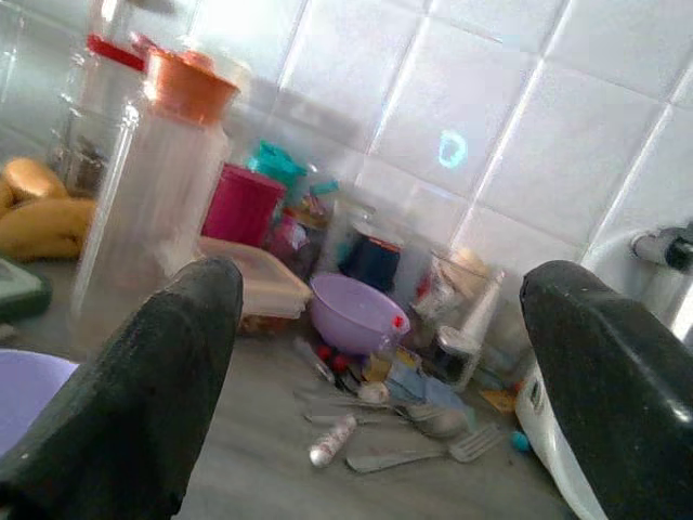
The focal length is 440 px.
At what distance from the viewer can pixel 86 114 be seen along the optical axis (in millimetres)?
696

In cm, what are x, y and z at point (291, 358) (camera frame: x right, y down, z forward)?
(-5.7, 11.4, 48.3)

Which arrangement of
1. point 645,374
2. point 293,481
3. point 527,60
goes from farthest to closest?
point 527,60
point 293,481
point 645,374

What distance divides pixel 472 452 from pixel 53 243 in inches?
19.23

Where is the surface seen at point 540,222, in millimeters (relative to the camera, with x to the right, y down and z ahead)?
(297, -49, 647)

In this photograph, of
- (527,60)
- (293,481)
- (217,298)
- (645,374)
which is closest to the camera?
(645,374)

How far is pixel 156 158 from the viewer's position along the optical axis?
324 mm

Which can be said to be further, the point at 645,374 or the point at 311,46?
the point at 311,46

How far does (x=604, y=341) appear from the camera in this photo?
0.07 m

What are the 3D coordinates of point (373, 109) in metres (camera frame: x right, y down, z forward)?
(0.047, -0.227, 0.678)

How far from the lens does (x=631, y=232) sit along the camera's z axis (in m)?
0.51

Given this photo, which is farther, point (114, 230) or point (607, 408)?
point (114, 230)

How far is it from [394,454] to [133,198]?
30.9 centimetres

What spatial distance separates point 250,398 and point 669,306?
442mm

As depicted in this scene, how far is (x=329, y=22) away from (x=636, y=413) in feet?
2.40

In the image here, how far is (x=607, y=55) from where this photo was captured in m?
0.60

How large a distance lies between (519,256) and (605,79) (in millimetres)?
276

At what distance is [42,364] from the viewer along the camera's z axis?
231mm

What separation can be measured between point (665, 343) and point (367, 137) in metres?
0.65

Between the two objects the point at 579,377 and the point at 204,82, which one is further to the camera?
the point at 204,82

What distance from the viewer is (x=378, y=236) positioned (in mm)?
660

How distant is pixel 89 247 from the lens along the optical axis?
13.95 inches

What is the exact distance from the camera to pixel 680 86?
0.59 m
